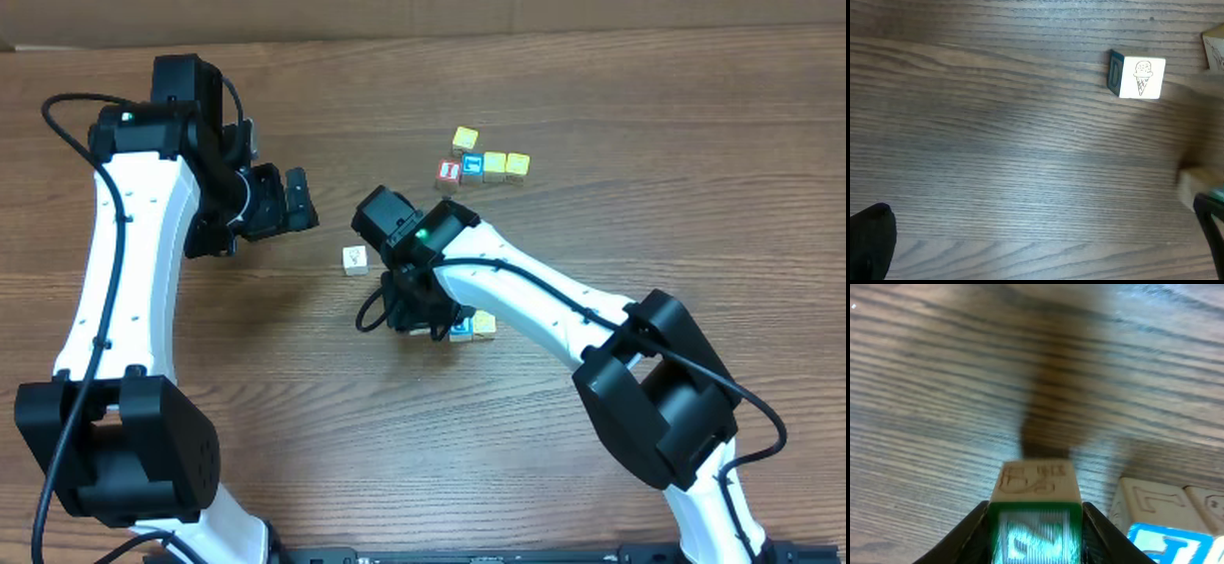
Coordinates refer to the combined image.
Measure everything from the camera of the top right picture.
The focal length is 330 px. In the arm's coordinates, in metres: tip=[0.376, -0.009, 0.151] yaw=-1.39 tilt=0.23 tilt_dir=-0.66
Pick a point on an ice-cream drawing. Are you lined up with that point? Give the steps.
Ice-cream drawing: pixel (1142, 78)
Going straight down, the gripper lands at: (1023, 89)
Gap right in the picture ~ 0.080 m
Gap up in the picture ~ 0.013 m
Picture right, in the arm's axes = (cos(yaw), sin(yaw)) = (cos(-1.39), sin(-1.39)) = (0.180, -0.984)
Picture up, in the arm's axes = (-sin(yaw), cos(yaw)) = (0.984, 0.180)
Move = gap right * picture right + gap up * picture up = 0.080 * (0.180, -0.984) + 0.013 * (0.984, 0.180) = (0.027, -0.076) m
Target = tip + move = (0.376, -0.009) + (0.027, -0.076) = (0.403, -0.085) m
Distance to move = sqrt(0.027**2 + (-0.076)**2) = 0.081 m
Lined up (within 0.02 m)? 0.081 >= 0.02, so no
